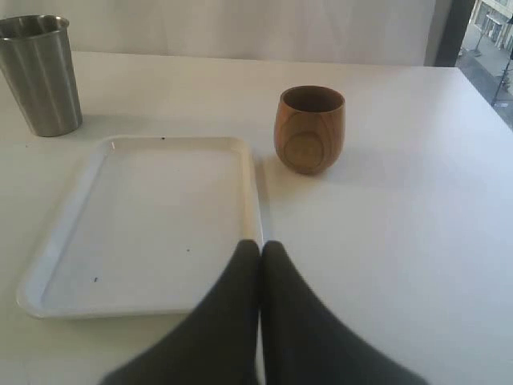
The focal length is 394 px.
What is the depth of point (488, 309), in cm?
30.7
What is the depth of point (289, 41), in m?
0.74
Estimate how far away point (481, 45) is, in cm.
243.2
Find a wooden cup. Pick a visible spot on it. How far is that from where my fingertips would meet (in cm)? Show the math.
Where the fingertips would meet: pixel (260, 286), depth ≈ 12.0 cm
Wooden cup: pixel (312, 129), depth ≈ 41.2 cm
Ahead = object depth − fingertip depth = 41.2 − 12.0 = 29.2 cm
Right of the fingertips ≈ 5.8 cm
Down from the fingertips ≈ -8.1 cm
Total distance = √(ahead² + right² + down²) = √(29.2² + 5.8² + (-8.1)²) = 30.9 cm
